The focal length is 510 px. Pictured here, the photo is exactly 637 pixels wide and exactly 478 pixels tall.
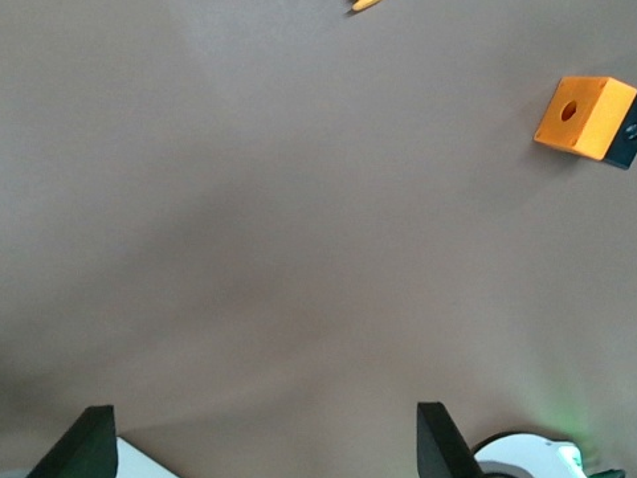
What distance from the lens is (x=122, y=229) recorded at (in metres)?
0.533

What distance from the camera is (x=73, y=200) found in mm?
516

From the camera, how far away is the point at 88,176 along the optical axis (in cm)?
51.1

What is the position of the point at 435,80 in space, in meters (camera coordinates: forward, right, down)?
(0.529, 0.120, -0.164)

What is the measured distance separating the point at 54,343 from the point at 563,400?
63.4cm

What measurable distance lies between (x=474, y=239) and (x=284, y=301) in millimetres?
229

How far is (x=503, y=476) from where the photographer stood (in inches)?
4.49

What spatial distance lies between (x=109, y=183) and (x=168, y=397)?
262 mm

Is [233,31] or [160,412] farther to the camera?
[160,412]

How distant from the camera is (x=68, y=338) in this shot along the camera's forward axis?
0.562m

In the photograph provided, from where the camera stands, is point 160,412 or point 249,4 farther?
point 160,412

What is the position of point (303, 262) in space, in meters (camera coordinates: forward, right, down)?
(0.573, -0.017, 0.026)

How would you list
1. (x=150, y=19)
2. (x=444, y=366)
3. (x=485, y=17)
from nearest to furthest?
(x=150, y=19) → (x=485, y=17) → (x=444, y=366)

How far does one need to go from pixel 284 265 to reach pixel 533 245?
0.291 m

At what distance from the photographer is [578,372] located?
0.672m

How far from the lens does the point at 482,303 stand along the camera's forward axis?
2.038ft

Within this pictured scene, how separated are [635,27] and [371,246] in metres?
0.360

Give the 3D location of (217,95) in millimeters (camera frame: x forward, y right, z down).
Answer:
(504, -101, -143)

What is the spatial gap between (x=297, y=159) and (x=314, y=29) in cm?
12.9

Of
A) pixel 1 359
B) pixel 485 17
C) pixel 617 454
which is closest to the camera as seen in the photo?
pixel 485 17

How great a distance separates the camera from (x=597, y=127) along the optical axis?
0.491 metres

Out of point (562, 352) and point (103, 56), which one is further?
point (562, 352)

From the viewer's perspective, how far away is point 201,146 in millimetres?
518
